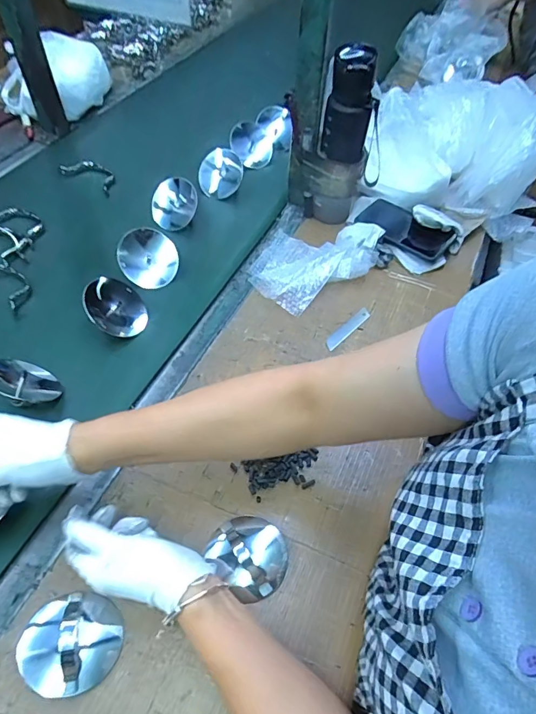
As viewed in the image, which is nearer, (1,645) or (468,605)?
(468,605)

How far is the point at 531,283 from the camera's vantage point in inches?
9.46

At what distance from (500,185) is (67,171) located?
2.612 ft

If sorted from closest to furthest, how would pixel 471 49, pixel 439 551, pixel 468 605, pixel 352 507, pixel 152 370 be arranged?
pixel 468 605 < pixel 439 551 < pixel 352 507 < pixel 152 370 < pixel 471 49

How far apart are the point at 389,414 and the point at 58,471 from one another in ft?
0.95

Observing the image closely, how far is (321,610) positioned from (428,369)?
27.0 centimetres

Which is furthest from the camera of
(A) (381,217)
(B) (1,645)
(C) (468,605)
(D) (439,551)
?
(A) (381,217)

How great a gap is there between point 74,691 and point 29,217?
0.71 m

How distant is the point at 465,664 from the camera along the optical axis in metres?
0.19

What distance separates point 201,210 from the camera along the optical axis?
2.662ft

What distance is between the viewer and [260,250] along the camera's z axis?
750mm

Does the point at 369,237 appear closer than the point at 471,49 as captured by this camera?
Yes

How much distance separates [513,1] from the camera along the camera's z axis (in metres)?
1.22

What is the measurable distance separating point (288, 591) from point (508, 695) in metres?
0.26

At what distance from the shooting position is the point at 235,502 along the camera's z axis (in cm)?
45.2

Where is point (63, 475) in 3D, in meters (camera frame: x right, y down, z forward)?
(-0.181, 0.110, 0.366)

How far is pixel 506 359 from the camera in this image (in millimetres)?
237

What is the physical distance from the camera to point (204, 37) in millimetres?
1422

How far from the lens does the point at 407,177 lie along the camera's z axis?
81.5cm

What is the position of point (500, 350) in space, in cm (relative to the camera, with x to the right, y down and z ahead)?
(13.4, 0.0, 24.3)

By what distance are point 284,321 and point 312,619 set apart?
403 millimetres

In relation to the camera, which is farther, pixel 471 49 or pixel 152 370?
pixel 471 49

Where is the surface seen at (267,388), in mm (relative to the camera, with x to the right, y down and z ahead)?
(1, 32, 366)
